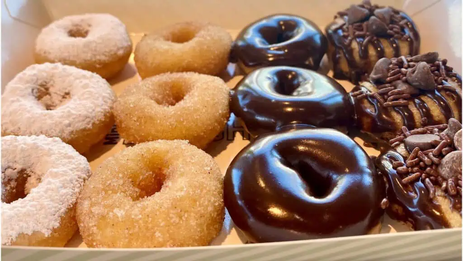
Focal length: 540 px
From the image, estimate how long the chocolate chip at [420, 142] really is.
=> 0.014 m
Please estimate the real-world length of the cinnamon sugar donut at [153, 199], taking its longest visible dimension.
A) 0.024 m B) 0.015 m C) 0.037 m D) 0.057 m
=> D) 0.057 m
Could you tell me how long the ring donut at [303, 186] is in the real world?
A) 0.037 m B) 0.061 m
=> B) 0.061 m
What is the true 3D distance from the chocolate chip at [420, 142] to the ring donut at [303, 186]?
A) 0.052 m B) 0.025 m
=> A) 0.052 m
